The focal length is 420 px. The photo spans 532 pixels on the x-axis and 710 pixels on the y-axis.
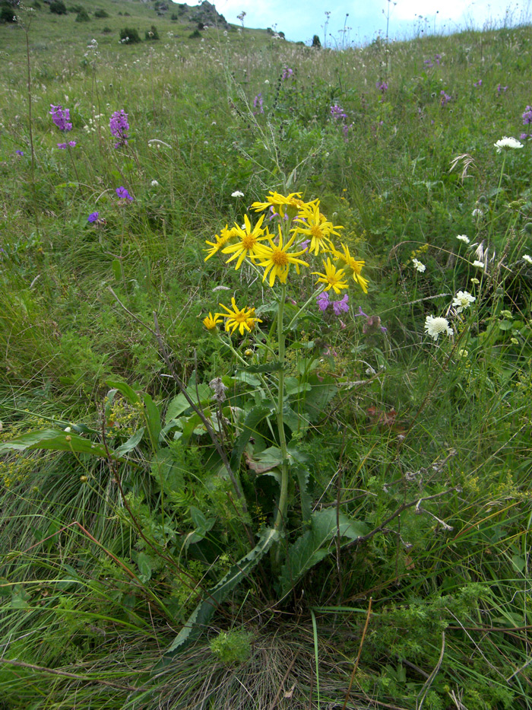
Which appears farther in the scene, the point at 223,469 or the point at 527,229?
the point at 527,229

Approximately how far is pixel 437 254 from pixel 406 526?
5.86ft

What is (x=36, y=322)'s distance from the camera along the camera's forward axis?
82.4 inches

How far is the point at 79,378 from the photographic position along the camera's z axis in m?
1.86

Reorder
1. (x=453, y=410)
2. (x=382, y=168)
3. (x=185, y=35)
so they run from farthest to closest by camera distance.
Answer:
(x=185, y=35) > (x=382, y=168) > (x=453, y=410)

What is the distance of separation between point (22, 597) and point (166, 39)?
2405 cm

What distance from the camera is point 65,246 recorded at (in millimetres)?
2812

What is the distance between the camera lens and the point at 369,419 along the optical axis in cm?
171

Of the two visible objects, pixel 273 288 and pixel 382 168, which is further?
pixel 382 168

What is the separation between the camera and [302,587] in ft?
4.32

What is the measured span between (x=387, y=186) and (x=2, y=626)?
3.05 m

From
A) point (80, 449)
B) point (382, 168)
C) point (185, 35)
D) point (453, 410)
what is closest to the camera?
point (80, 449)

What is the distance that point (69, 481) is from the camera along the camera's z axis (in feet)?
5.41

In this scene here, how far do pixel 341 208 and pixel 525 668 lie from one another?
217 centimetres

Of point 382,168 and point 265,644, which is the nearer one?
point 265,644

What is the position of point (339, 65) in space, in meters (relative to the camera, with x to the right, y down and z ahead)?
(0.89, -3.50, 5.05)

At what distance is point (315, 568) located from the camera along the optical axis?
135 centimetres

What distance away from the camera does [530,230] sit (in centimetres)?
215

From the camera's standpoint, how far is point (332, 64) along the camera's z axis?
19.2 ft

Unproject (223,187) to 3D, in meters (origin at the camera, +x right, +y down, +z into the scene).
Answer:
(-0.30, -1.15, 2.88)

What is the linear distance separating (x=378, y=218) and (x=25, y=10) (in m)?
2.16

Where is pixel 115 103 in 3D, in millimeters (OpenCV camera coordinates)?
(-1640, -2734, 4539)

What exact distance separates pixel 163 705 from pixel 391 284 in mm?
2073
